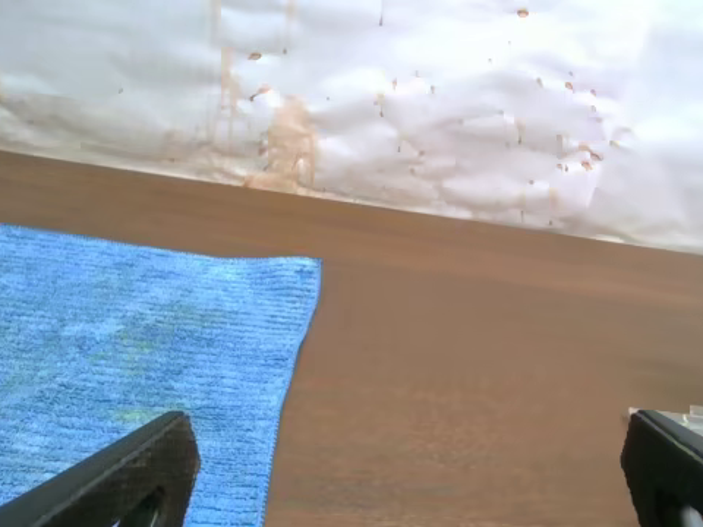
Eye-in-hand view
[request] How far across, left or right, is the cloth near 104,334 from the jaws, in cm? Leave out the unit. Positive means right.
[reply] -22.6
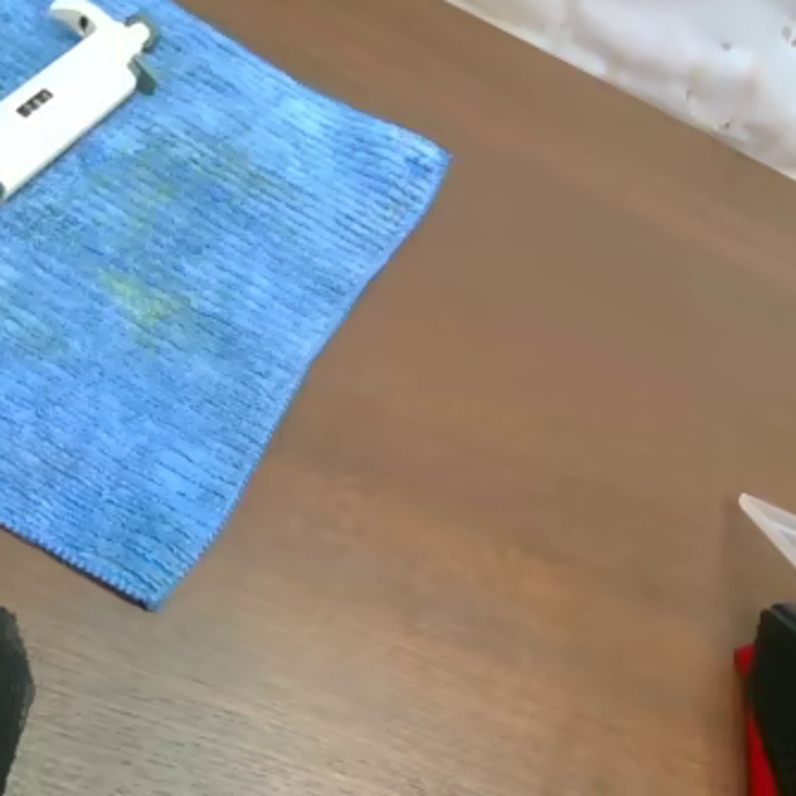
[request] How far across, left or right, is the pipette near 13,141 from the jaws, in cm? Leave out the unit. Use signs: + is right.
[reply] -17.4
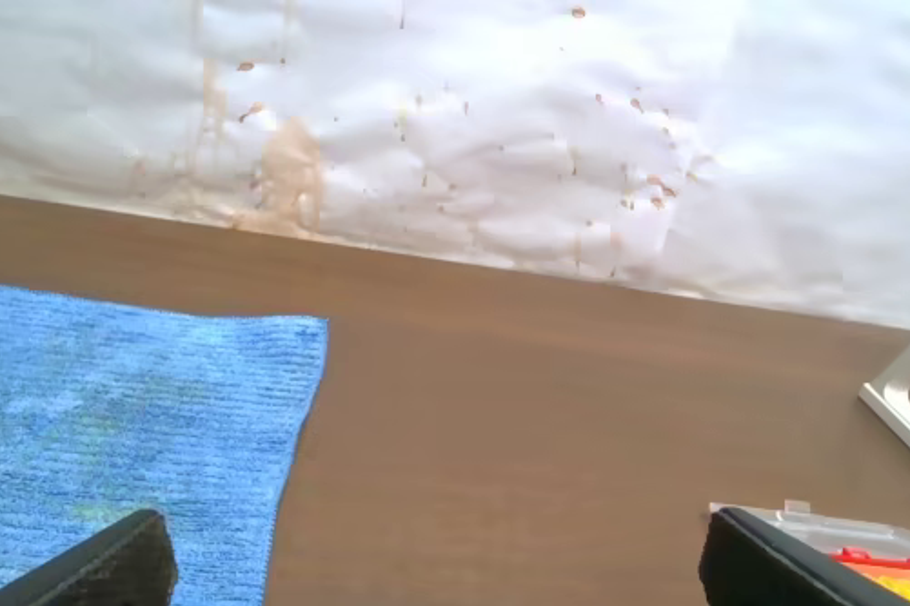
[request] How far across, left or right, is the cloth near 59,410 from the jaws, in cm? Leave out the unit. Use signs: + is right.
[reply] -22.7
